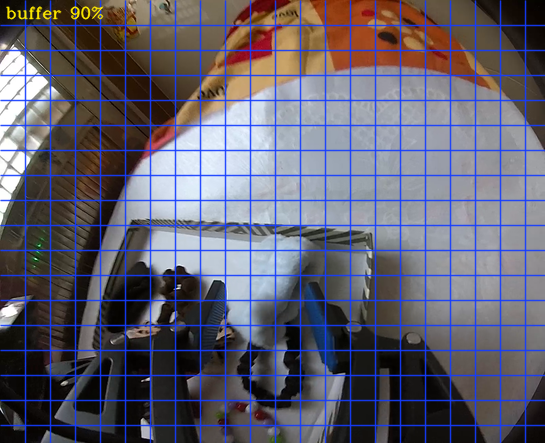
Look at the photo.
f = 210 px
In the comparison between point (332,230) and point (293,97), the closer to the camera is point (332,230).
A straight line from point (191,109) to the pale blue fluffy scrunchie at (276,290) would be 29.8cm long.
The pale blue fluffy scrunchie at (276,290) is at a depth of 12.8cm.
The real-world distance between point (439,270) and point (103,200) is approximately 70.0cm.
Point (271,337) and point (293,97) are 22.2cm apart.
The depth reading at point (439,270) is 11.7cm.
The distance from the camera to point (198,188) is 24.5cm.
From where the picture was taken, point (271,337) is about 12.7cm away.
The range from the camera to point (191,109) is 27.4cm.
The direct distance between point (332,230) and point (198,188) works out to 17.6cm.
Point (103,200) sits 46.4cm from the camera.
